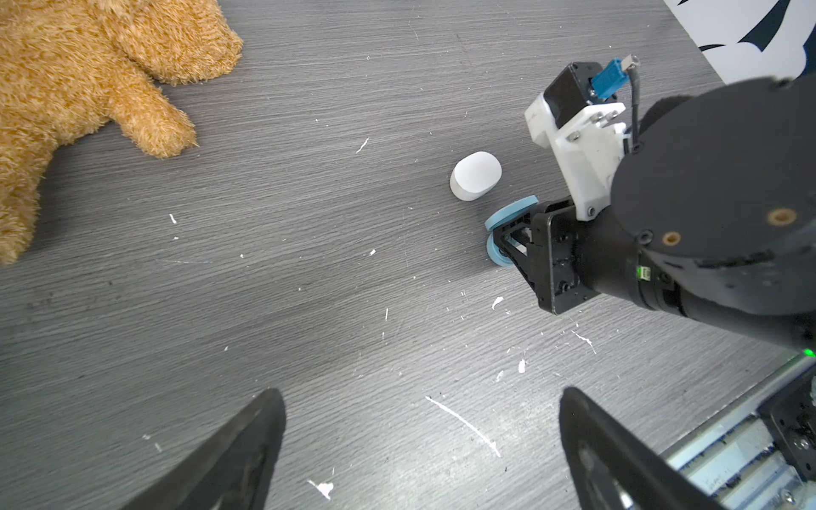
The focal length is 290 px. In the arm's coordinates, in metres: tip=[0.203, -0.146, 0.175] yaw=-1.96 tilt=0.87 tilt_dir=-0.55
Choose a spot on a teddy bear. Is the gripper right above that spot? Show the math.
Teddy bear: pixel (86, 54)
Spot straight below the gripper: (377, 384)
Error right in the picture ~ -0.243 m
Error up in the picture ~ 0.227 m
Picture right, in the arm's axes = (cos(yaw), sin(yaw)) = (cos(-1.96), sin(-1.96)) = (-0.379, -0.925)
Picture up, in the arm's axes = (-sin(yaw), cos(yaw)) = (0.925, -0.379)
Move = error right * picture right + error up * picture up = -0.243 * (-0.379, -0.925) + 0.227 * (0.925, -0.379) = (0.302, 0.139) m
Target = tip + move = (0.203, -0.146) + (0.302, 0.139) = (0.505, -0.007) m
Distance to move = sqrt(0.302**2 + 0.139**2) = 0.332 m
Lined up (within 0.02 m)? 0.332 >= 0.02, so no
